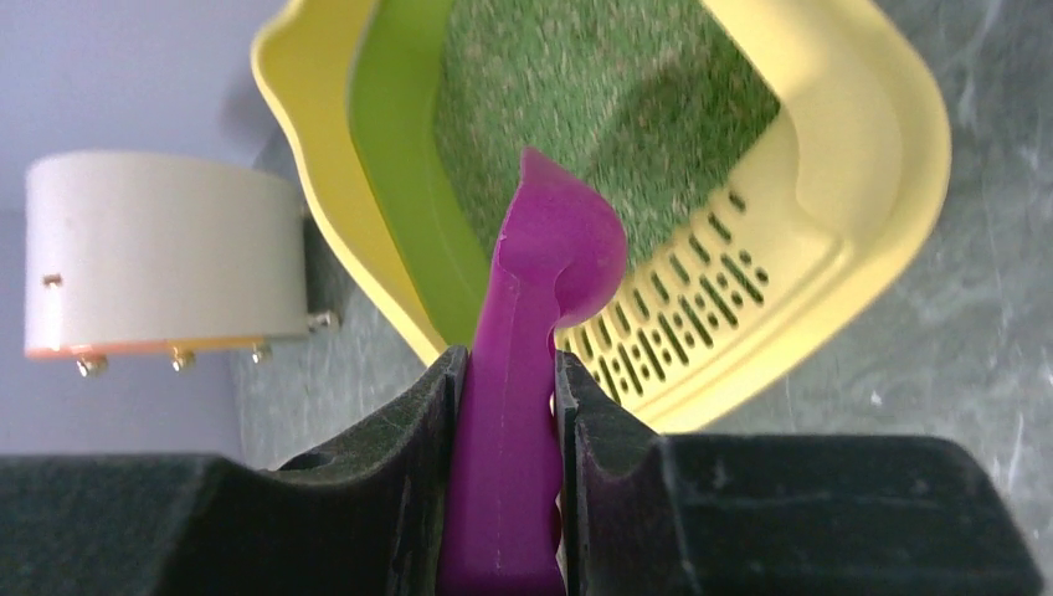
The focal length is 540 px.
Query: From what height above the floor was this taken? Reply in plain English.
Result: It's 298 mm up.
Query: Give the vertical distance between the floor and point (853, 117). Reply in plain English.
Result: It's 100 mm up.
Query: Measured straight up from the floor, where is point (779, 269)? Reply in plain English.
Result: Its height is 93 mm.
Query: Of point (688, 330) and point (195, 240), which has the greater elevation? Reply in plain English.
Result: It's point (195, 240).
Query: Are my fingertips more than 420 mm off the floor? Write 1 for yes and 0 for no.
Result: 0
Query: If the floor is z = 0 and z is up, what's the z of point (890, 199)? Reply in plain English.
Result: Its height is 88 mm.
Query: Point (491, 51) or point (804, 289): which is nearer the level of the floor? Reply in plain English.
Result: Point (491, 51) is lower.
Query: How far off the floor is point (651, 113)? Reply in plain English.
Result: Its height is 29 mm.
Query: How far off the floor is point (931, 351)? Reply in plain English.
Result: It's 0 mm up.
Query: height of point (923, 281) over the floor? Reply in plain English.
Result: Its height is 0 mm.
